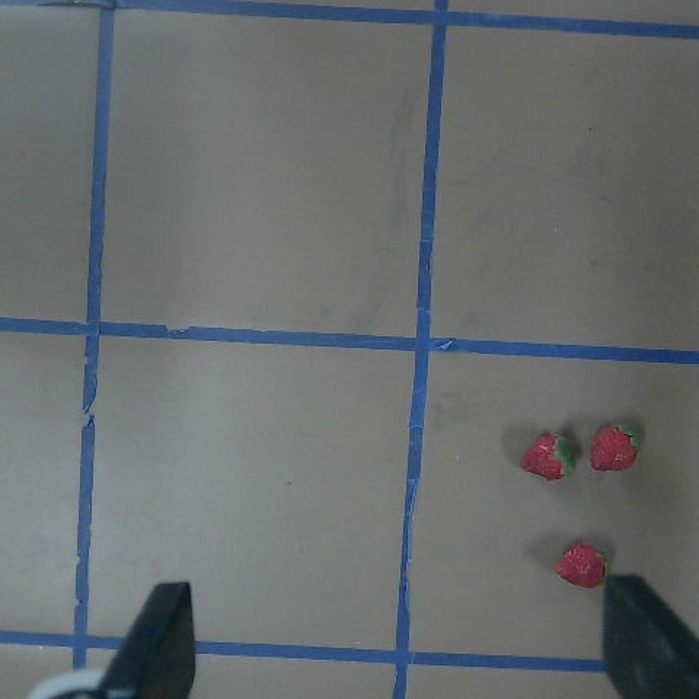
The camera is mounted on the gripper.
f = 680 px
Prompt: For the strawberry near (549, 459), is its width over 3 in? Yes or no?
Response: No

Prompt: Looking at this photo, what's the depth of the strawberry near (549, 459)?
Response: The depth is 472 mm.

